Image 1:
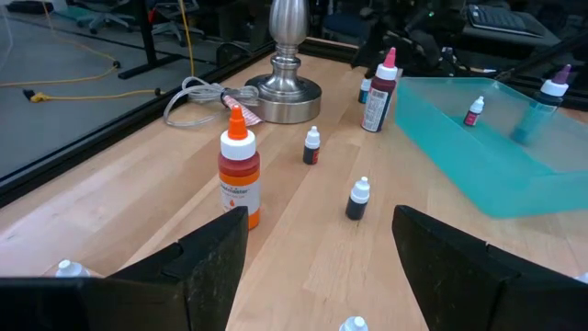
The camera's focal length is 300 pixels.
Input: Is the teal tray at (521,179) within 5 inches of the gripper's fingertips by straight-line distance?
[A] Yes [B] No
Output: B
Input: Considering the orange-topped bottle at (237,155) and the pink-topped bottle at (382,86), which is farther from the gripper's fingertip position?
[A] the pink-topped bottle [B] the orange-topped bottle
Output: A
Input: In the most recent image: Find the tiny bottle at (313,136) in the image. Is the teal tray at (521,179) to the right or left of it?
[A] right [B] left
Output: A
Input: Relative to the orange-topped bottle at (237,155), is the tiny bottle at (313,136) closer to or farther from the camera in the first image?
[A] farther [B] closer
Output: A
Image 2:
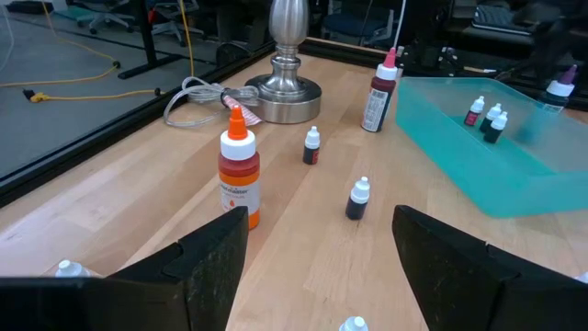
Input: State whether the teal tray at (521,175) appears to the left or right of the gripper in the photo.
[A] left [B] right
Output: B
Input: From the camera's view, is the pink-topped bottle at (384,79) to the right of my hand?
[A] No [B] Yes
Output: B
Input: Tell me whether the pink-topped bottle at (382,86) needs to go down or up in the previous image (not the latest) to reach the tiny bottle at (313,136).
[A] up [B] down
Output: B
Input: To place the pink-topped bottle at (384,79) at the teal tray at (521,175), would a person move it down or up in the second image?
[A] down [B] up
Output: A
